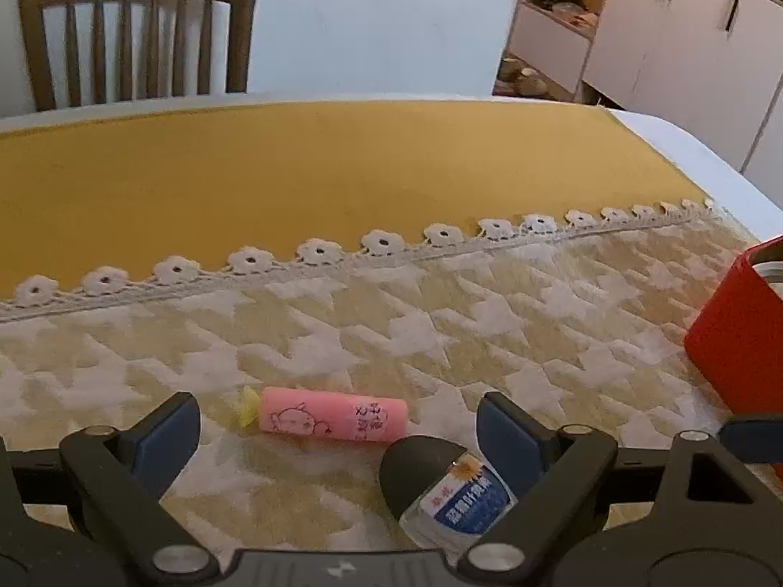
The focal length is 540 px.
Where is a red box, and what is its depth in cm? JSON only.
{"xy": [753, 349], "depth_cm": 20.7}
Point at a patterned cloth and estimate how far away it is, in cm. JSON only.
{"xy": [573, 326], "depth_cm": 25.3}
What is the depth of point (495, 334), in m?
0.244
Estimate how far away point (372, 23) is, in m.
1.072
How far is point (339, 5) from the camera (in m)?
1.018
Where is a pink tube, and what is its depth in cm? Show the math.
Pixel: (326, 414)
Edges: (259, 407), (406, 422)
Apparent span = sqrt((406 - 259)**2 + (422 - 407)**2) = 148 px
True span ~ 5.2 cm
Distance from the camera = focal length * true span / apparent span = 540 * 5.2 / 148 = 19.0 cm
